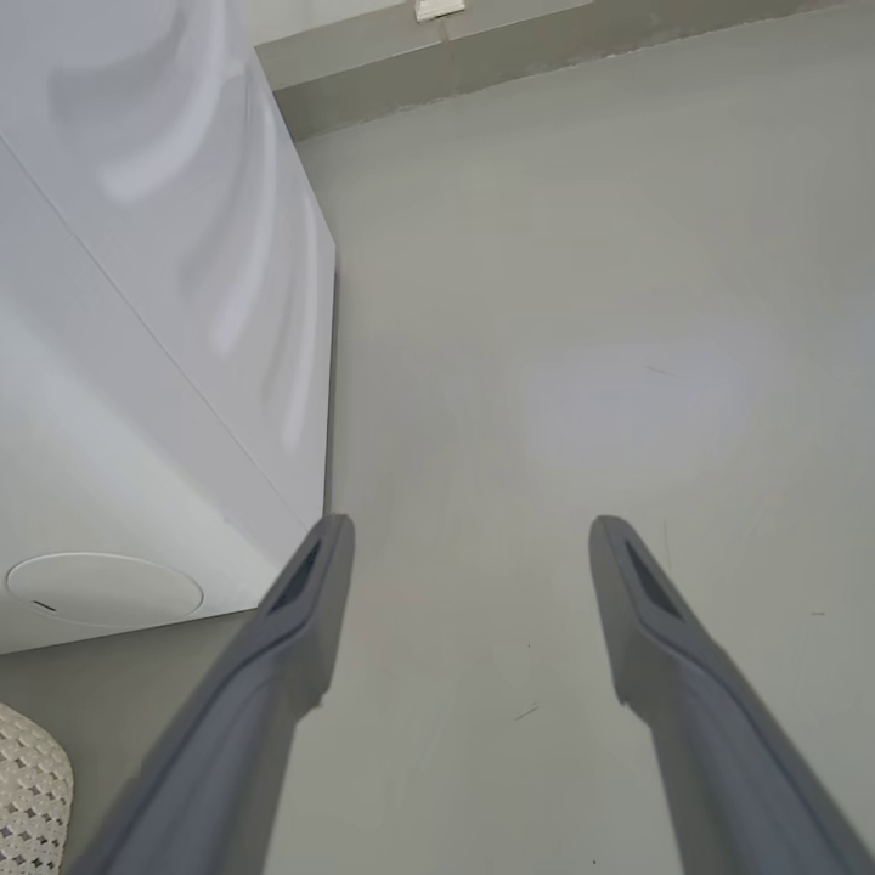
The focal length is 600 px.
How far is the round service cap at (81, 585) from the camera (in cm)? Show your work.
Actual size ~ 10.5 cm
Endpoints: (10, 570), (194, 610)
Apparent size = sqrt((194 - 10)**2 + (610 - 570)**2) = 188 px
Distance = focal length * actual size / apparent size = 600 * 10.5 / 188 = 33.5 cm
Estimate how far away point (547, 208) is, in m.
0.611
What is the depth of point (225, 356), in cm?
33.4
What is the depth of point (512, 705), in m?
0.337
